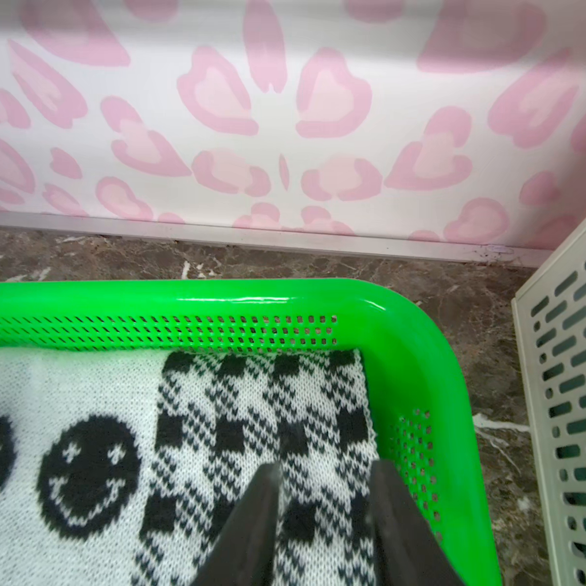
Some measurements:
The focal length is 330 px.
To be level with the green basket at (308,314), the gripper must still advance 11 cm.
